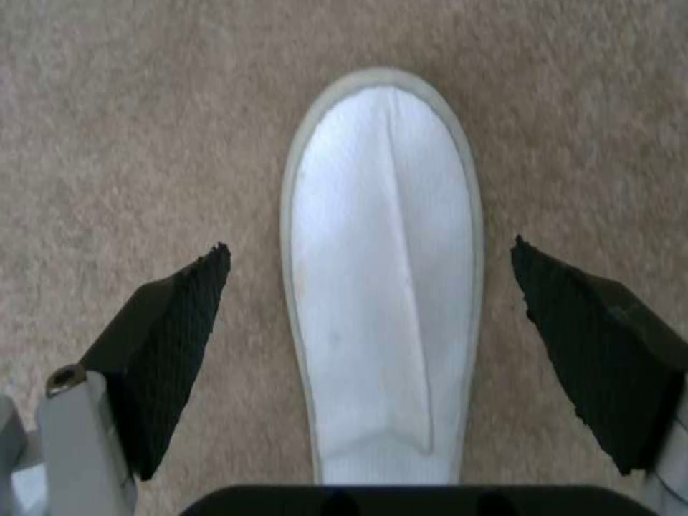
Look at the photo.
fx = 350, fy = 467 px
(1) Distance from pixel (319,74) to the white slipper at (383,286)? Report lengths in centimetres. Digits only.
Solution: 9.8
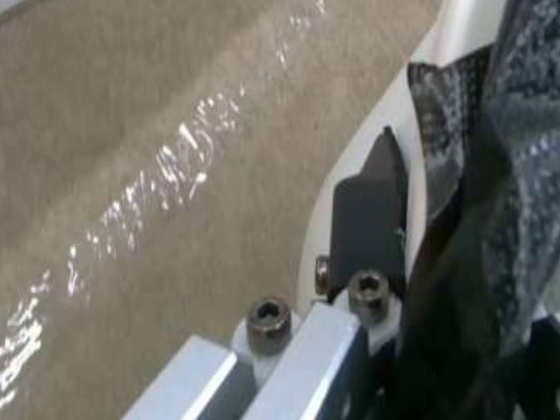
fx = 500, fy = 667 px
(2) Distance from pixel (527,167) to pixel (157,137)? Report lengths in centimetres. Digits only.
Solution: 48.5
